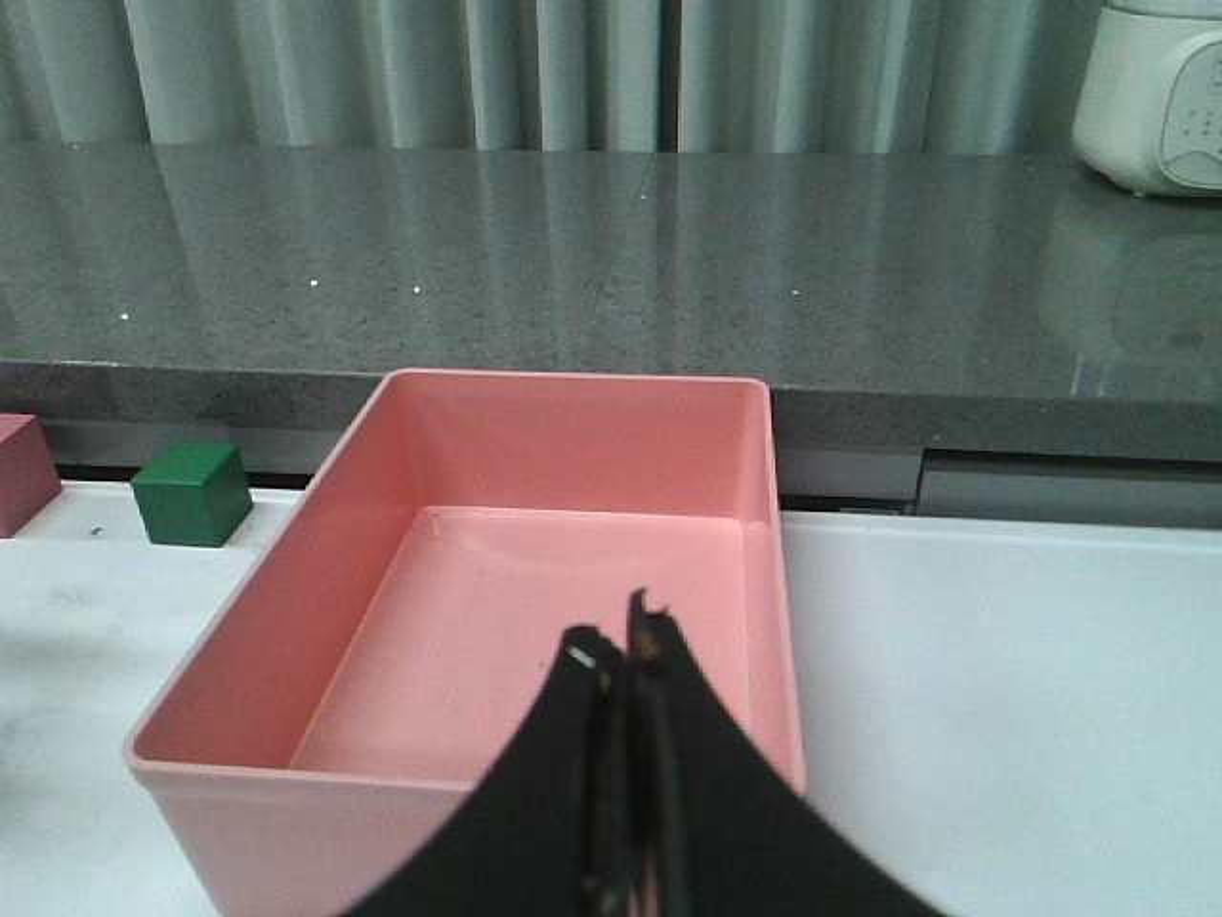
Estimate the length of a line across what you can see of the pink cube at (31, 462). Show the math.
True size ≈ 6.9 cm
Edge pixels: (31, 415), (31, 516)
Apparent size = 516 - 415 = 101 px
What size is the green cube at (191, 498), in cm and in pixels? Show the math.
True size ≈ 6.6 cm
Edge pixels: (191, 444), (191, 545)
Apparent size = 545 - 444 = 101 px
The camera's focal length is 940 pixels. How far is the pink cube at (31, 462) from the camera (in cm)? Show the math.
Distance = focal length · true size / apparent size = 940 · 6.9 / 101 = 64.2 cm
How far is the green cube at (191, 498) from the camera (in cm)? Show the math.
Distance = focal length · true size / apparent size = 940 · 6.6 / 101 = 61.4 cm
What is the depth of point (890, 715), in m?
0.477
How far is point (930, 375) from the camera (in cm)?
60.2
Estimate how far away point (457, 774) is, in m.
0.444
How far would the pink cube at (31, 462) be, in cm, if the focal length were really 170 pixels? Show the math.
Distance = focal length · true size / apparent size = 170 · 6.9 / 101 = 11.6 cm
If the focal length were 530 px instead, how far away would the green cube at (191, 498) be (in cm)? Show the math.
Distance = focal length · true size / apparent size = 530 · 6.6 / 101 = 34.6 cm
